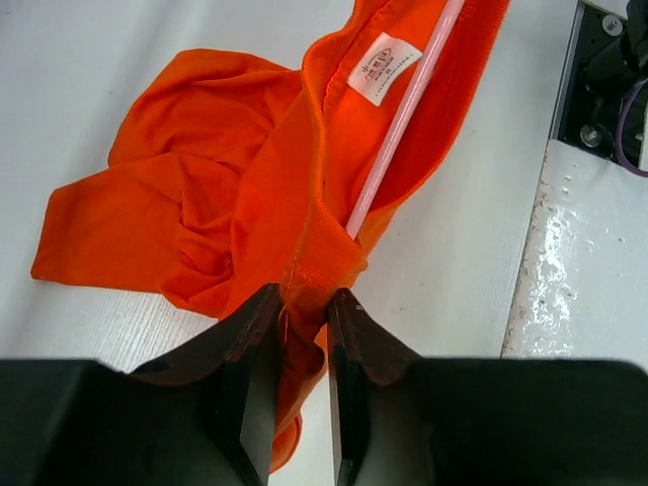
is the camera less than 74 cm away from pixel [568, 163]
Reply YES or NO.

YES.

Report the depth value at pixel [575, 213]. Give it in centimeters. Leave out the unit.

46.8

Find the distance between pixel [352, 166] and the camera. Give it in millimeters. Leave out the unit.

162

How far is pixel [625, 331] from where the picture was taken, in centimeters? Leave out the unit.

45.5

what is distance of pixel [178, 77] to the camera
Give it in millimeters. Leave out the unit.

397

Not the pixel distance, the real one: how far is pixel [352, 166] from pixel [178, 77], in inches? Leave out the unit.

12.4

